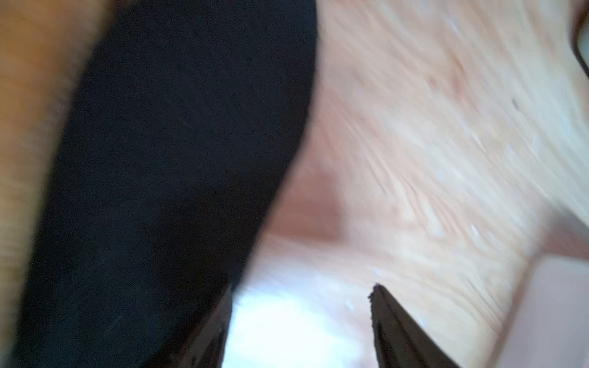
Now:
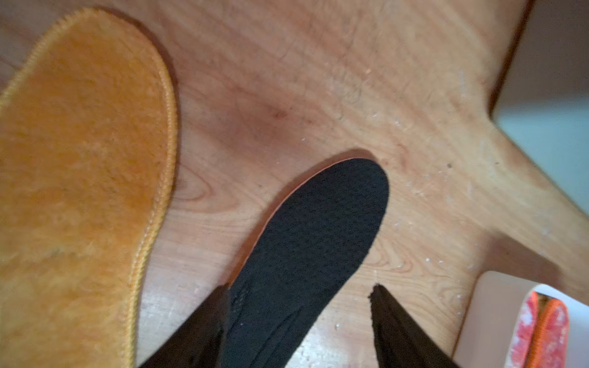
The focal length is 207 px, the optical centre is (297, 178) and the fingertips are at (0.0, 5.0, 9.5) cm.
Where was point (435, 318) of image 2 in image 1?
[476, 310]
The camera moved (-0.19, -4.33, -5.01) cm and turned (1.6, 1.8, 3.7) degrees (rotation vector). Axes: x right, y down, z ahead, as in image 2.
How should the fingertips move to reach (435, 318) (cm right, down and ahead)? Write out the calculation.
In image 1: (476, 310)
Lens distortion: small
With the camera's turn undone = (476, 310) rotated by (-1.6, -1.8, -3.7) degrees = (476, 303)
Shift in x = 476 - 435 = 41 px
Pixels from centre = 476 - 297 = 179 px
Depth = (focal length * move right - pixels from centre * move ahead) / shift = (207 * (-0.19) - 179 * (-5.01)) / 41 = (-39.33 - (-896.79)) / 41 = 857.46 / 41 = 20.9 cm
Right of the camera ≈ 14.0 cm
Down from the camera ≈ 13.3 cm
From the fingertips = (right, down, depth) - fingertips = (14.0, 13.3, 20.9) - (0.0, 5.0, 9.5) = (14.0, 8.3, 11.4) cm
Is that point where the fingertips would close? no
